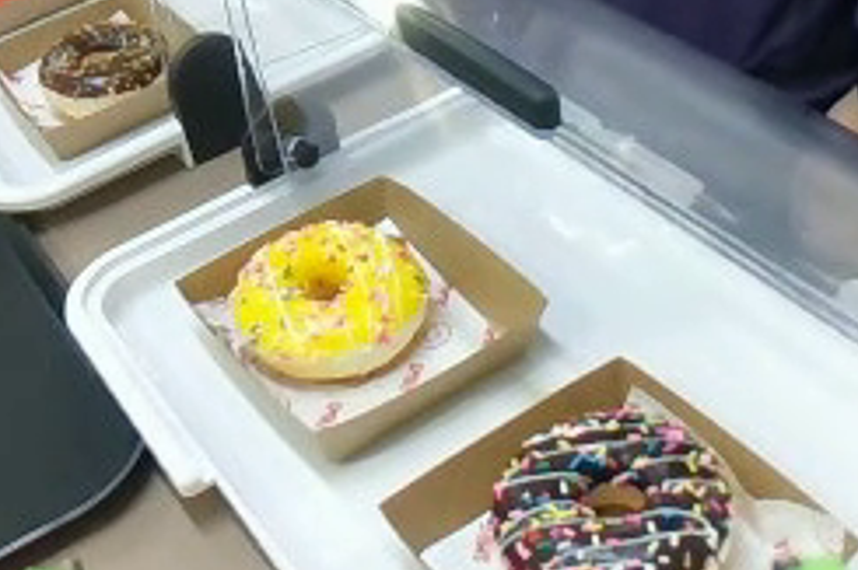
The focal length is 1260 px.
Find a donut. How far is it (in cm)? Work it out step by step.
Pixel: (611, 508)
Endpoints: (501, 557), (730, 480)
Size in pixels = √((730 − 501)² + (557 − 480)²) = 242 px
True size ≈ 9.2 cm
Distance = focal length × true size ÷ size in pixels = 1260 × 9.2 ÷ 242 = 47.9 cm
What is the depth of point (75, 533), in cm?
54.1
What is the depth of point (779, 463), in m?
0.510
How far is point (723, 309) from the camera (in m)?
0.589
